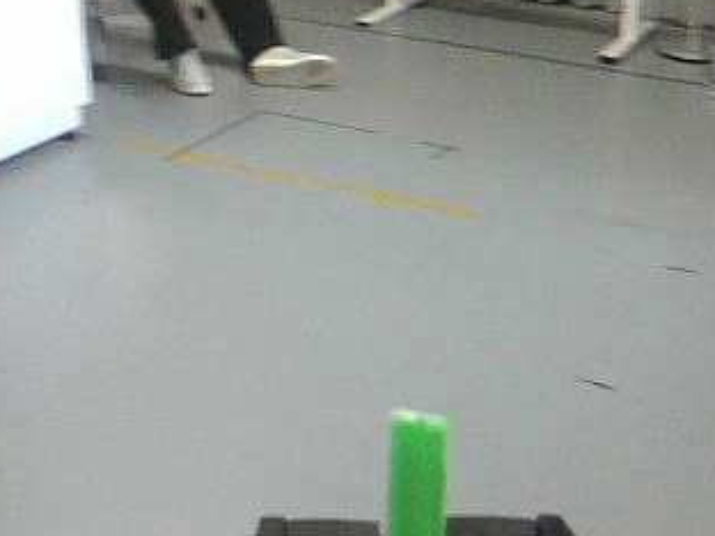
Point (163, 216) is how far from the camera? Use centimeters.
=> About 283.7 cm from the camera.
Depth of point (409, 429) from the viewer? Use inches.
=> Roughly 3.7 in from the viewpoint.
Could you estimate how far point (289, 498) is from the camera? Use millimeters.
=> 1803 mm or so.
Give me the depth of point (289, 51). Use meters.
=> Somewhere near 3.887 m.
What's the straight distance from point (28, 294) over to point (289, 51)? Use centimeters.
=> Just about 172.0 cm.
